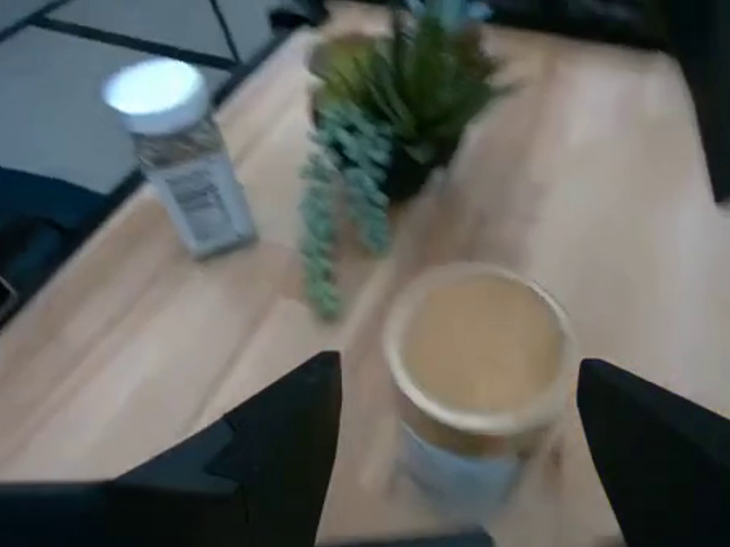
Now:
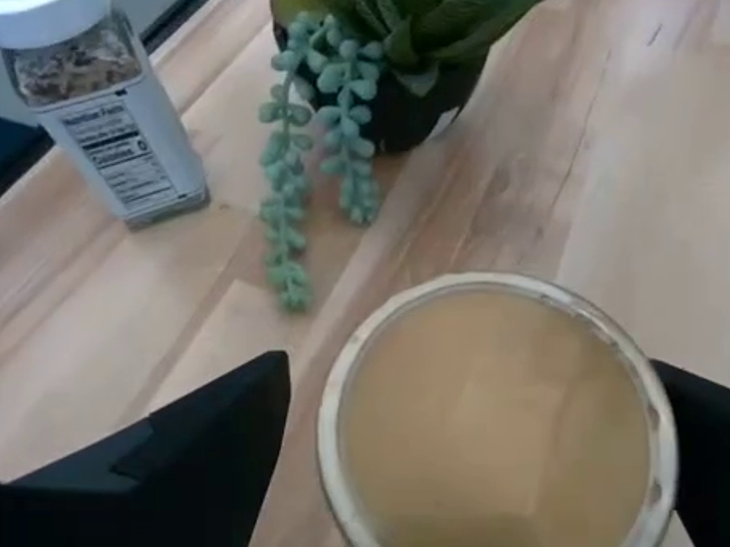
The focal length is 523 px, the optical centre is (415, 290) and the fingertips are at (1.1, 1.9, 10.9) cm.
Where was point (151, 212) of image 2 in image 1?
[217, 246]
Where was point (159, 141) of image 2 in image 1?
[228, 196]
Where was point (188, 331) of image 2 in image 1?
[247, 334]
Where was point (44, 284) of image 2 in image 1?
[133, 303]
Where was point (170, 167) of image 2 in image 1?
[233, 214]
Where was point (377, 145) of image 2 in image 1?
[390, 196]
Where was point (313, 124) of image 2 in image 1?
[340, 181]
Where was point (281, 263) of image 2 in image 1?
[317, 284]
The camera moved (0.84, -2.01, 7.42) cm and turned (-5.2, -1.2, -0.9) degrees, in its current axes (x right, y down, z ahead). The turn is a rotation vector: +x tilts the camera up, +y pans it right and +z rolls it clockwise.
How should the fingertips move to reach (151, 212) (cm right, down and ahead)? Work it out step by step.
Same point in image 1: (217, 246)
Lens distortion: small
Without the rotation = (217, 246) rotated by (5.2, 1.2, 0.9) degrees = (228, 195)
Shift in x = 228 - 151 = 77 px
Pixels from centre = 228 - 415 = -187 px
Depth = (focal length * move right - pixels from centre * move ahead) / shift = (523 * 0.84 - (-187) * 7.42) / 77 = (439.32 - (-1387.54)) / 77 = 1826.86 / 77 = 23.7 cm
Right of the camera = (x - centre x) * depth / focal length = (151 - 415) * 23.7 / 523 = -12.0 cm
Down from the camera = (y - centre y) * depth / focal length = (212 - 290) * 23.7 / 523 = -3.5 cm
From the fingertips = (right, down, depth) - fingertips = (-12.0, -3.5, 23.7) - (1.1, 1.9, 10.9) = (-13.1, -5.4, 12.8) cm
Between the fingers? no
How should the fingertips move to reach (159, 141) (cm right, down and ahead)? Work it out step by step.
Same point in image 1: (228, 196)
Lens distortion: small
Without the rotation = (228, 196) rotated by (5.2, 1.2, 0.9) degrees = (238, 144)
Shift in x = 238 - 159 = 79 px
Pixels from centre = 238 - 415 = -177 px
Depth = (focal length * move right - pixels from centre * move ahead) / shift = (523 * 0.84 - (-177) * 7.42) / 79 = (439.32 - (-1313.34)) / 79 = 1752.66 / 79 = 22.2 cm
Right of the camera = (x - centre x) * depth / focal length = (159 - 415) * 22.2 / 523 = -10.9 cm
Down from the camera = (y - centre y) * depth / focal length = (141 - 290) * 22.2 / 523 = -6.3 cm
From the fingertips = (right, down, depth) - fingertips = (-10.9, -6.3, 22.2) - (1.1, 1.9, 10.9) = (-12.0, -8.2, 11.3) cm
Between the fingers? no
